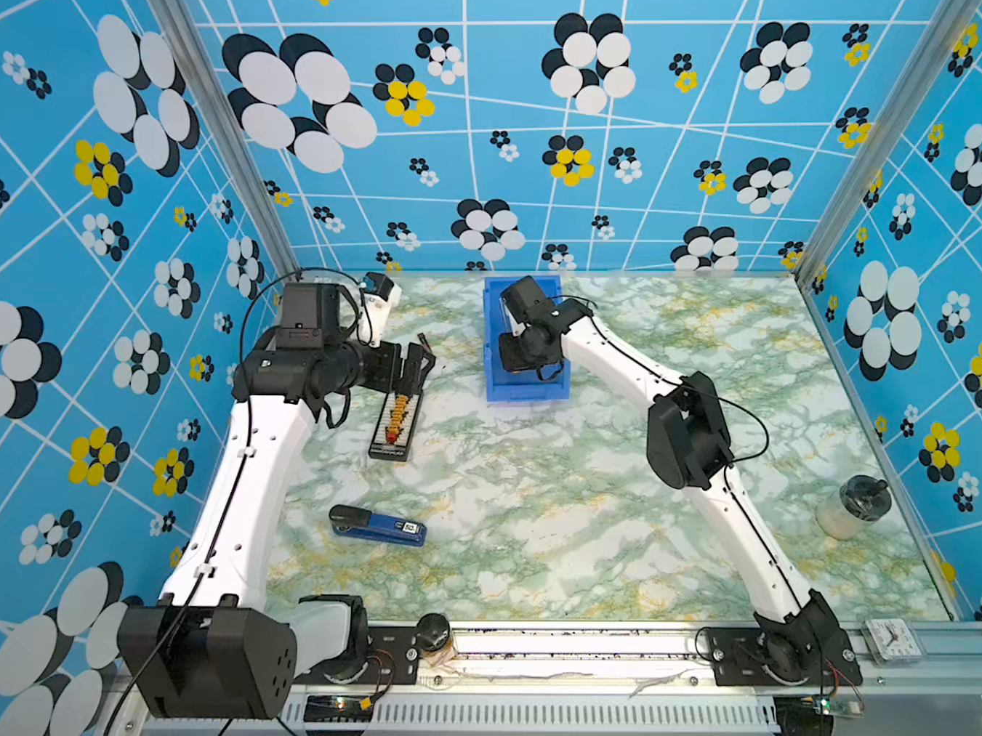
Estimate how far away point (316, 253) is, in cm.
122.3
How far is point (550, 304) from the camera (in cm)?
84.8
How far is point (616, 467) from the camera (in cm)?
93.1
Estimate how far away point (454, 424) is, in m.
0.990
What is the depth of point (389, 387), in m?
0.672
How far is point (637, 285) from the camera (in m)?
1.206
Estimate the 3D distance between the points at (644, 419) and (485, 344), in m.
0.325
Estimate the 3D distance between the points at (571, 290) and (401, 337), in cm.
38.6
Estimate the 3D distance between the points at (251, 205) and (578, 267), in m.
0.716
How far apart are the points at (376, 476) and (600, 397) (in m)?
0.434
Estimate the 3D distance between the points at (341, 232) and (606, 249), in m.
0.594
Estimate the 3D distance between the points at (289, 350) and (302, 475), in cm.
44.6
